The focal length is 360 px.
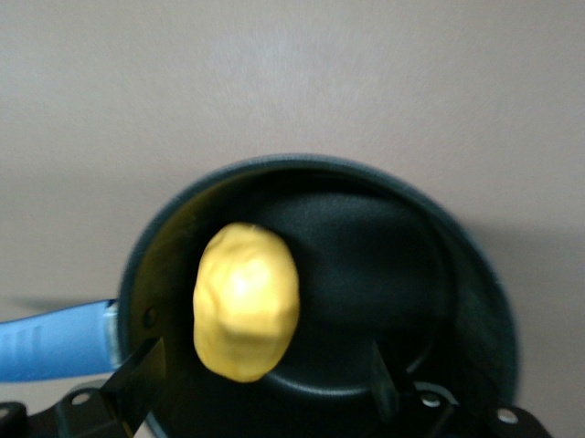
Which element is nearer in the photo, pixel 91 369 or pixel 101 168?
pixel 91 369

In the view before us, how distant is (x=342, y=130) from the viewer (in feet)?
0.70

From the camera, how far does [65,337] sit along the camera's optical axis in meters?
0.16

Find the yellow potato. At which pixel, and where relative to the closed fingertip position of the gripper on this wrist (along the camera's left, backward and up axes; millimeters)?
[245,300], offset (14, -12, 20)

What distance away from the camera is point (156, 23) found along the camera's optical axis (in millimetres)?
225

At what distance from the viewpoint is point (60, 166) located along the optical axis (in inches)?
10.01

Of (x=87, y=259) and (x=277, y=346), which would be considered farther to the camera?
(x=87, y=259)

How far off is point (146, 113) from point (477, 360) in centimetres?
24.4

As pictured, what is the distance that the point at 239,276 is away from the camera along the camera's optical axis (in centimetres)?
17.9

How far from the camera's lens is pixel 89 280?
26.4 centimetres

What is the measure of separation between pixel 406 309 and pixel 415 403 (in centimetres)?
12.1

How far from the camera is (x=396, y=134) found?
208 millimetres

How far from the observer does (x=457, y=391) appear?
18.2 cm

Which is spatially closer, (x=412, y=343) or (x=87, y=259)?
(x=412, y=343)

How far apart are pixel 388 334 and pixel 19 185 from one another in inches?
11.29

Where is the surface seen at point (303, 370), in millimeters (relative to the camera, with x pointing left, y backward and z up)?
(-6, -238, -102)

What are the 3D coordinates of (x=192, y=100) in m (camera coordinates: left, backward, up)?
(0.066, -0.229, 0.078)

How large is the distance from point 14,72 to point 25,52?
0.055 feet
